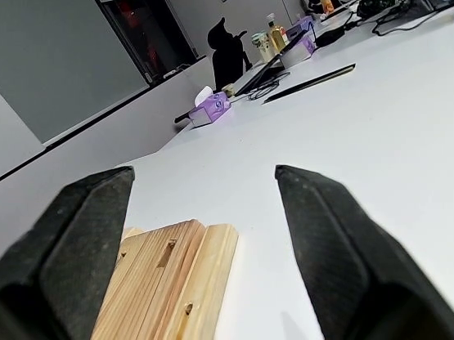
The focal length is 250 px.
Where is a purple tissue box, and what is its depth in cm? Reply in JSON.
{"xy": [214, 106], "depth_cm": 78.8}
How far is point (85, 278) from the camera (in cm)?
6.7
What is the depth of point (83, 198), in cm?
6.9
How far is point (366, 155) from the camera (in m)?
0.274
